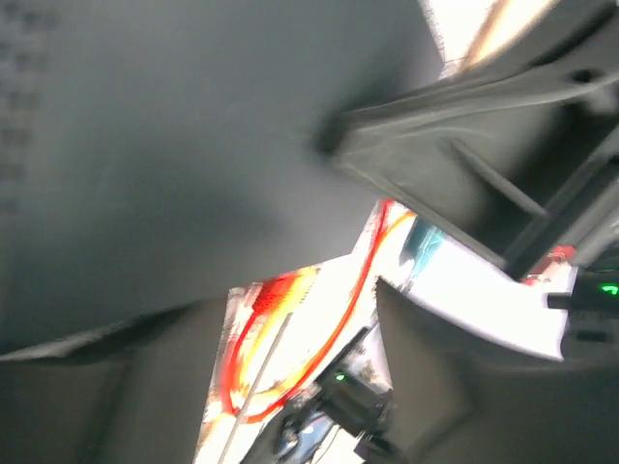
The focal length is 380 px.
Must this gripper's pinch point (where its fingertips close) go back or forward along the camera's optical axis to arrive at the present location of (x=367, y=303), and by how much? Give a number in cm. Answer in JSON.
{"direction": "forward", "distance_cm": 28.3}

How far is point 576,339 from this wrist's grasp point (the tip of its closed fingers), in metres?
0.169

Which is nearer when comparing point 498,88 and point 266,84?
point 266,84

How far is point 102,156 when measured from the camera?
55 millimetres

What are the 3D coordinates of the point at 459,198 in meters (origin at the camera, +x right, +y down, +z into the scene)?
(0.056, -0.013, 0.134)

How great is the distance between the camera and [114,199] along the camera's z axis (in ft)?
0.198

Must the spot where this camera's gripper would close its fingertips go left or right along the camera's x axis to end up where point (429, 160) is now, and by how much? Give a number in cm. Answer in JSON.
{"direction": "right", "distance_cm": 4.2}

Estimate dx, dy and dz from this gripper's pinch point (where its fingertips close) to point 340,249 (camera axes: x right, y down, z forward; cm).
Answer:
(1.9, -1.1, 2.6)

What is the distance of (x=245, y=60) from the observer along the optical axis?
6.7 centimetres

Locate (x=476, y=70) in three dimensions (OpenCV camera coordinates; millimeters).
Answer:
(61, -58, 132)

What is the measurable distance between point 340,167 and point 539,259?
3.21 inches

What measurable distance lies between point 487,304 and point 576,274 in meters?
0.428

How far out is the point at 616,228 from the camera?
134mm

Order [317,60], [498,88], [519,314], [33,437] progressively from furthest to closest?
[519,314], [498,88], [317,60], [33,437]

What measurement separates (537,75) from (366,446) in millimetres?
418

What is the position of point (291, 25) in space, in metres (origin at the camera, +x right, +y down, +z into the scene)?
(-0.002, -0.040, 0.072)

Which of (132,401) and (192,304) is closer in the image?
(132,401)

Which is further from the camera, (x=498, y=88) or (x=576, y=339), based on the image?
(x=576, y=339)

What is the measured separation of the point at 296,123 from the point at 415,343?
58 millimetres

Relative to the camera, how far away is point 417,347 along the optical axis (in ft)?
0.267

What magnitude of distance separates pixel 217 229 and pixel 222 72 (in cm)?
3.6

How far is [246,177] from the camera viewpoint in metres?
0.086

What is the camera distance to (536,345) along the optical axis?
584 millimetres

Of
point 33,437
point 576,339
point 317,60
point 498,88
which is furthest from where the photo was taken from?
point 576,339

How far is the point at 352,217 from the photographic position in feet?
0.546

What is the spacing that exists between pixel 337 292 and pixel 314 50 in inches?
9.47

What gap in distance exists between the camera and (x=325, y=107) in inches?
3.96
